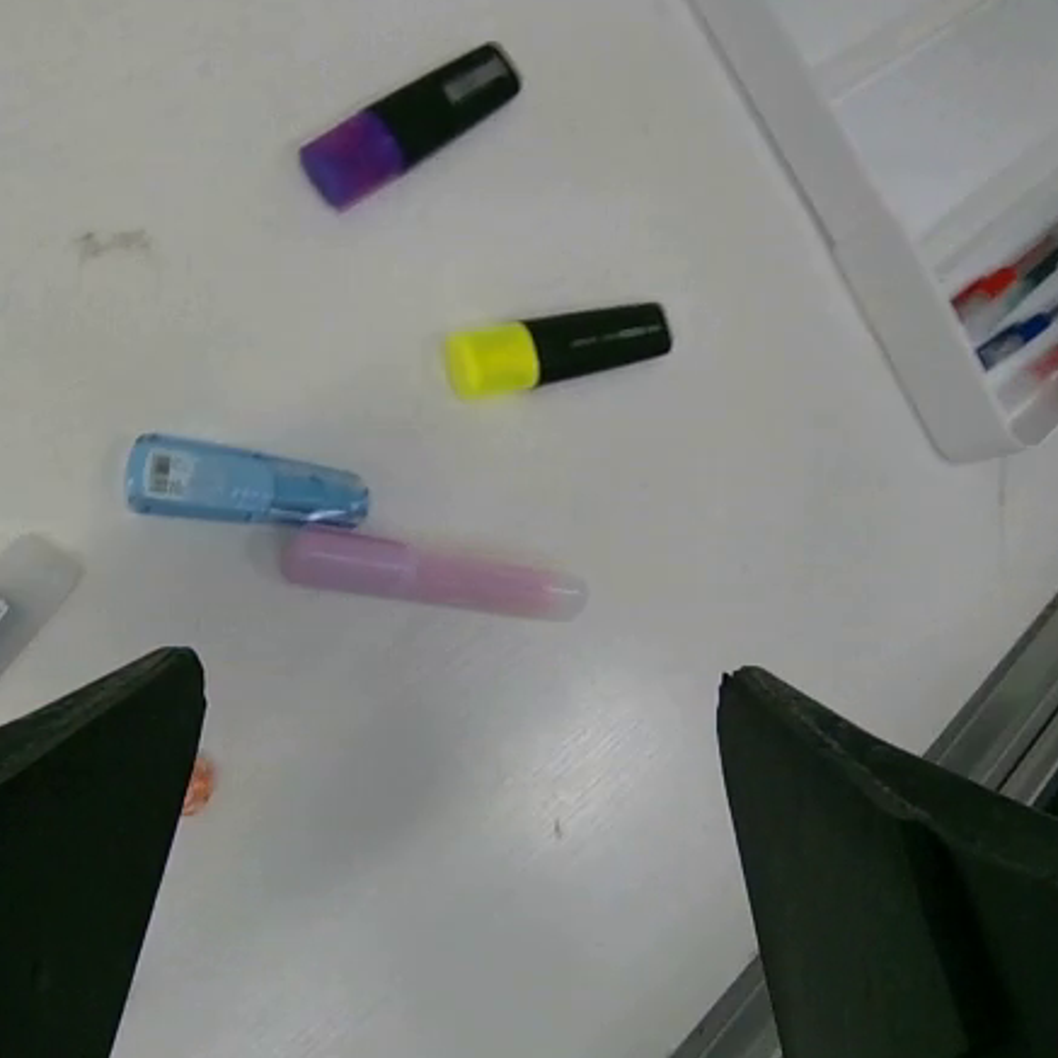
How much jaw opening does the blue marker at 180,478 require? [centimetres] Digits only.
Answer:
2.4
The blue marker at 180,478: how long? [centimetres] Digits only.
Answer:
8.3
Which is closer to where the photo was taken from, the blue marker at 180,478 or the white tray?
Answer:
blue marker
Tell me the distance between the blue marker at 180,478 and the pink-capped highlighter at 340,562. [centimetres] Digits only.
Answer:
6.1
